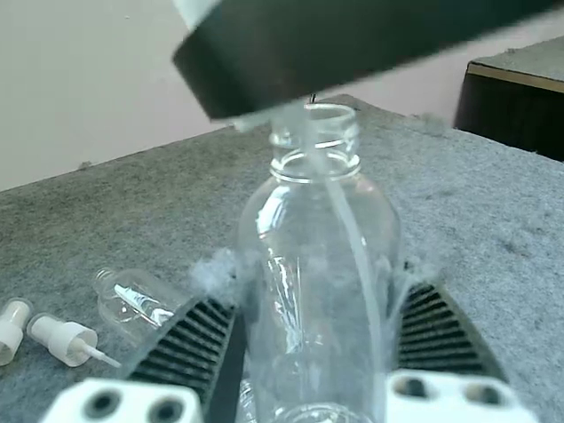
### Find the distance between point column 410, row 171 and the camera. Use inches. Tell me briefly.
Along the camera's viewing axis, point column 410, row 171 is 19.3in out.

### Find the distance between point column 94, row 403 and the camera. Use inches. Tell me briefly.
Along the camera's viewing axis, point column 94, row 403 is 3.0in out.

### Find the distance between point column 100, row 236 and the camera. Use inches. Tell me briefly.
Along the camera's viewing axis, point column 100, row 236 is 14.1in out.

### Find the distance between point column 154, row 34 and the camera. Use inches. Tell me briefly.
Along the camera's viewing axis, point column 154, row 34 is 18.0in out.

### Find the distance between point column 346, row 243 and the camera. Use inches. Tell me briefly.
Along the camera's viewing axis, point column 346, row 243 is 4.2in out.

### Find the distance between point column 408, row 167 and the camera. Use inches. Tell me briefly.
Along the camera's viewing axis, point column 408, row 167 is 19.7in out.

